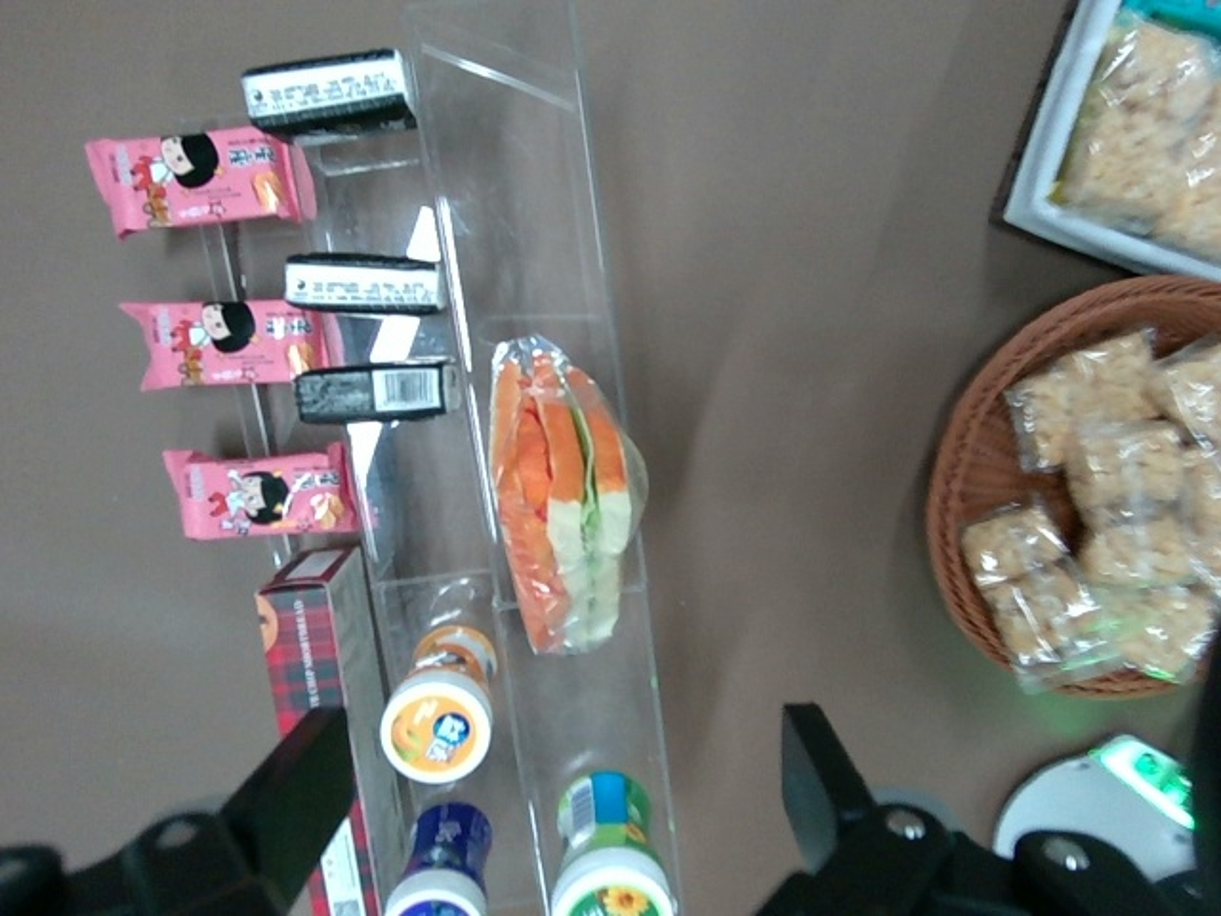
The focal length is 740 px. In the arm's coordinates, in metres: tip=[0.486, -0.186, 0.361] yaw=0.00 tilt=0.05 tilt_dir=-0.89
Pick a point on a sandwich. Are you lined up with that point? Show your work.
Sandwich: at (558, 497)
Going straight down, the gripper lands at: (583, 540)
Offset right in the image ~ -0.008 m
Offset up in the image ~ 0.021 m
Image right, in the arm's axes = (cos(yaw), sin(yaw)) = (cos(0.00), sin(0.00)) = (1.000, 0.000)
Image up, in the arm's axes = (-sin(yaw), cos(yaw)) = (0.000, 1.000)
Move = offset right * image right + offset up * image up = -0.008 * (1.000, 0.000) + 0.021 * (0.000, 1.000) = (-0.008, 0.021) m
Goal = tip + move = (0.486, -0.186) + (-0.008, 0.021) = (0.478, -0.165) m
Length of the move = sqrt((-0.008)**2 + 0.021**2) = 0.022 m
Lined up (within 0.02 m)? 0.022 >= 0.02, so no
